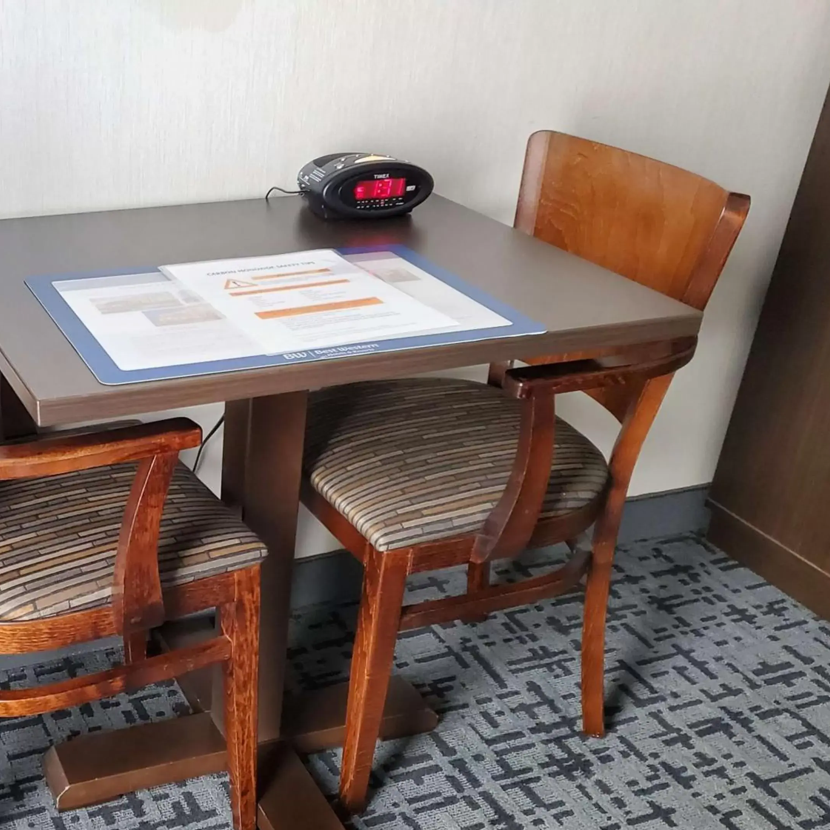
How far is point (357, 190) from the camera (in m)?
1.594
